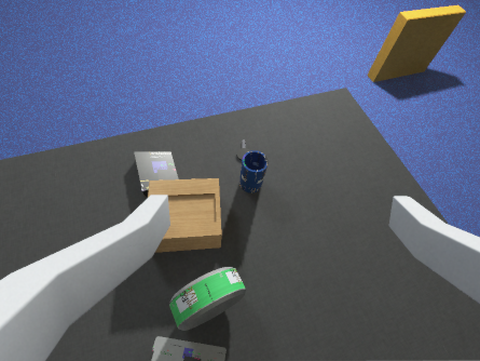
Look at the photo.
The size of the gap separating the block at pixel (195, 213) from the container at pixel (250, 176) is 4 centimeters.
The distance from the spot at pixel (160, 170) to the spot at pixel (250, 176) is 15 centimeters.
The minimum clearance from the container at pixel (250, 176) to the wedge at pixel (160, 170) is 9 centimeters.
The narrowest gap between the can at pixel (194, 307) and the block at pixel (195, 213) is 4 centimeters.
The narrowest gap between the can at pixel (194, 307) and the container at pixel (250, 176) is 13 centimeters.
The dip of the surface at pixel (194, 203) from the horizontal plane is 0 deg.
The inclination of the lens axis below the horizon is 59 deg.
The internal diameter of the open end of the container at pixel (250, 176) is 3 centimeters.
